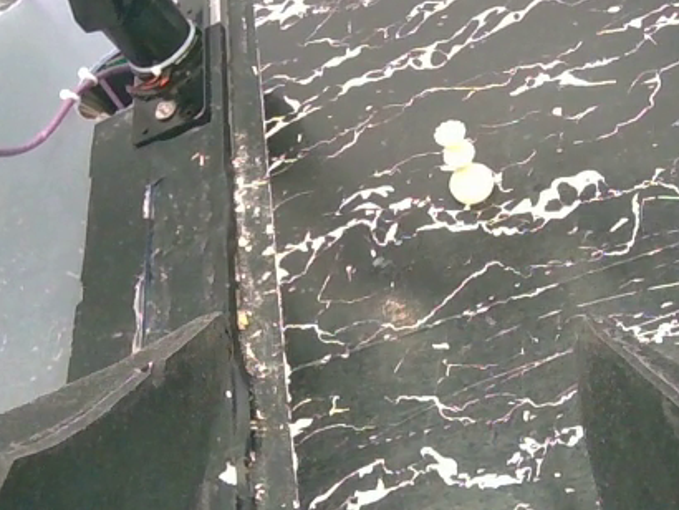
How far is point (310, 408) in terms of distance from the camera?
355 millimetres

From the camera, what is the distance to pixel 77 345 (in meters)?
0.454

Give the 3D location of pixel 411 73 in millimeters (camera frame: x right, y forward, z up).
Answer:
(51, 455, 128)

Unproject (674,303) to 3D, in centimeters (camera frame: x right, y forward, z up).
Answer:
(16.1, 29.8, -2.4)

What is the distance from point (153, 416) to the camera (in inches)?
4.27

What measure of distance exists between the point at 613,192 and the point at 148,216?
1.074ft

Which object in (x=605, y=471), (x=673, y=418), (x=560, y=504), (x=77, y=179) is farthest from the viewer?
(x=77, y=179)

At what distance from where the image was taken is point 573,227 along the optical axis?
341mm

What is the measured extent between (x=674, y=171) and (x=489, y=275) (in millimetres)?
115

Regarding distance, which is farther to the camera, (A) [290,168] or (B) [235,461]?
(A) [290,168]

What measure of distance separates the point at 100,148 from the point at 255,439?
0.317m

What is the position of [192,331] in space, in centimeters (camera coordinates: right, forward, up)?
(-2.9, 13.3, -1.5)

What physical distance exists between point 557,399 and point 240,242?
0.782 feet

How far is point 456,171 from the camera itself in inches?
14.70

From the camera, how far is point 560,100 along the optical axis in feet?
1.274

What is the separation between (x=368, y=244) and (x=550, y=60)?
169 millimetres

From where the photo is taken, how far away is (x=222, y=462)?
365 mm

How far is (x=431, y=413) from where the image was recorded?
324 millimetres

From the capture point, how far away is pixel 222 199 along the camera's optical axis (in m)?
0.475

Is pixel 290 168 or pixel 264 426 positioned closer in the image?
pixel 264 426

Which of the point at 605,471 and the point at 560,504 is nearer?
the point at 605,471

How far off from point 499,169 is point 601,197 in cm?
6.5

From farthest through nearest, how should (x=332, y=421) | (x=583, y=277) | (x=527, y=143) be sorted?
(x=527, y=143) → (x=332, y=421) → (x=583, y=277)
